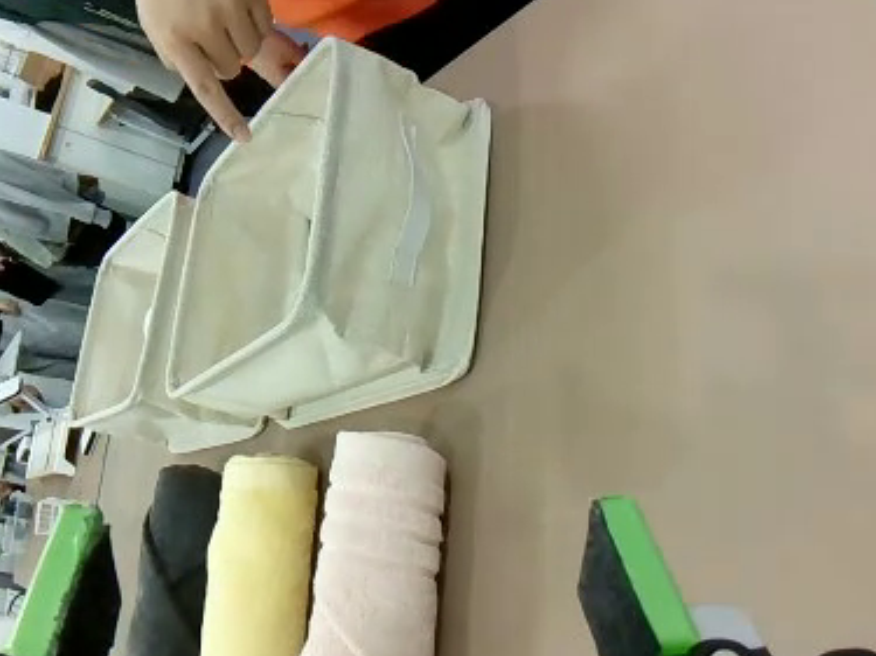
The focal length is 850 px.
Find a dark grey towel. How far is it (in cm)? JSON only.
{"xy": [185, 500], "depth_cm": 79.0}
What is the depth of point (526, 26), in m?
0.60
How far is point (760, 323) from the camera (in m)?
0.37
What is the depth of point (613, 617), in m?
0.12
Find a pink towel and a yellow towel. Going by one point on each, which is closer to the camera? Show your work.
Pink towel: pixel (372, 633), depth: about 46.8 cm
Yellow towel: pixel (267, 496), depth: about 63.9 cm
Compare the depths: 46.8 < 63.9
Answer: pink towel
